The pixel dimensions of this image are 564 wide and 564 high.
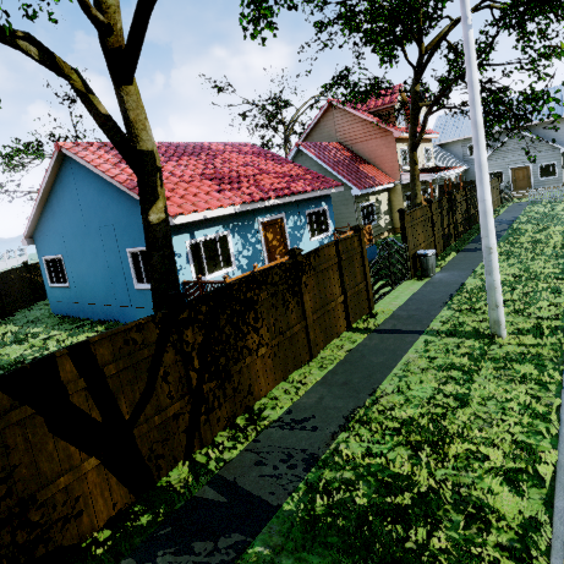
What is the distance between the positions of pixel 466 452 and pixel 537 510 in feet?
3.75

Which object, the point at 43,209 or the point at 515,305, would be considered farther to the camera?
the point at 43,209

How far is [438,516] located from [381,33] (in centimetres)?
1932

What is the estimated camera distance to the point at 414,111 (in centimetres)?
1892

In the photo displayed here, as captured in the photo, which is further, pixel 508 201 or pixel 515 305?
pixel 508 201

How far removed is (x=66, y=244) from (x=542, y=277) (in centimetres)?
1750

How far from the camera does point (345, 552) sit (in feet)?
15.1

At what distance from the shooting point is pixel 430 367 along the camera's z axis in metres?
8.22

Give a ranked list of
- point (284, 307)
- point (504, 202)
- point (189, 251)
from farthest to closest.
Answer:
1. point (504, 202)
2. point (189, 251)
3. point (284, 307)

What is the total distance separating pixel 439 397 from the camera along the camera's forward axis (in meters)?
7.09

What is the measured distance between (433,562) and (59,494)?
4.29 meters

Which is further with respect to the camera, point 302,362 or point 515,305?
point 515,305

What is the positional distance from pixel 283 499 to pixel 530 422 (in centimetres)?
389

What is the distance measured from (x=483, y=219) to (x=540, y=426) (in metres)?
4.19

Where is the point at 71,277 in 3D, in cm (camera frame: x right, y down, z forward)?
(-884, -27, 1622)

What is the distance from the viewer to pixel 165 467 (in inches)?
241

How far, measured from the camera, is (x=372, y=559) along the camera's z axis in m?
4.49

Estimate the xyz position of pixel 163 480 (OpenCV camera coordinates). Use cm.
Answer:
(-179, 293, 612)

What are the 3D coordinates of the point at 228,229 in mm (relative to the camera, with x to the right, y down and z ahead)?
(-1899, -1904, 13580)

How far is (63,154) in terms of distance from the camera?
551 inches

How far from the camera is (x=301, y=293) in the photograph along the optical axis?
29.1ft

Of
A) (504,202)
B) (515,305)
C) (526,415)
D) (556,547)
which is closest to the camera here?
(556,547)

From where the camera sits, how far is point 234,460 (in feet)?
20.8
